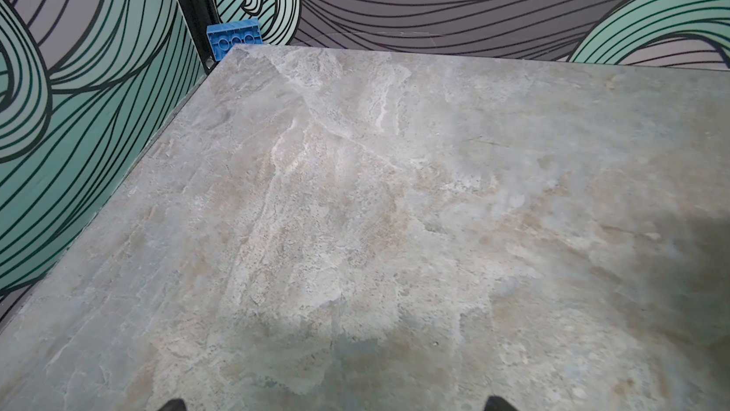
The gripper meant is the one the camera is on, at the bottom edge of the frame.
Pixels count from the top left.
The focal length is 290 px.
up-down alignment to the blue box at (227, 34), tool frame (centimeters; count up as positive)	+13.6
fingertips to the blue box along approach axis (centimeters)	39.0
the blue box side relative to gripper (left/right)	left
